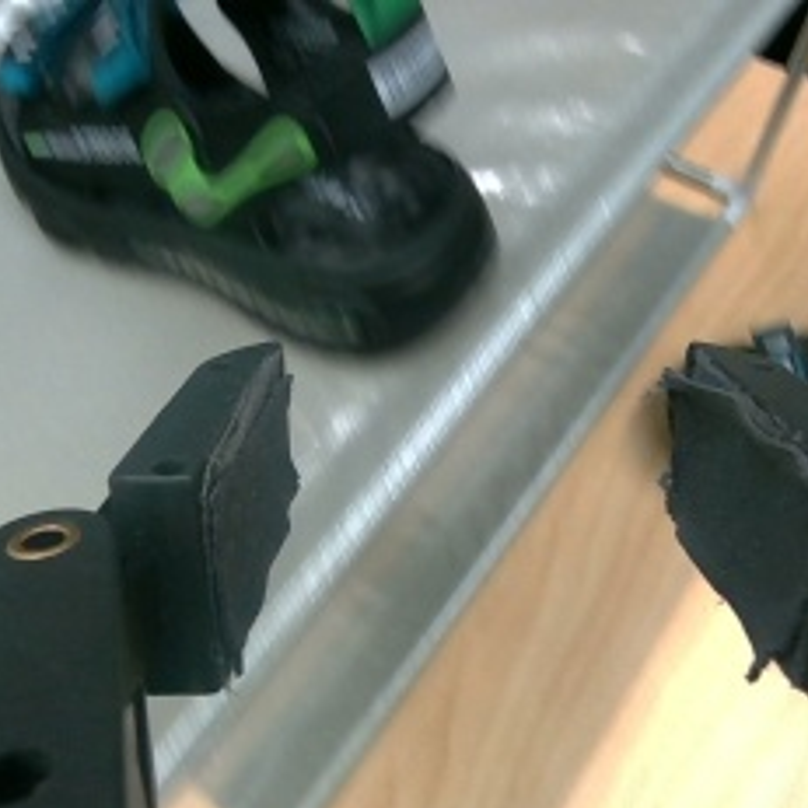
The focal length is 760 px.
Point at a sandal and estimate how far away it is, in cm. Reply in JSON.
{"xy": [278, 194], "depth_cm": 20.3}
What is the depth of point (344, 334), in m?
0.209
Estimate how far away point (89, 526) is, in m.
0.074
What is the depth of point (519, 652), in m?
0.358
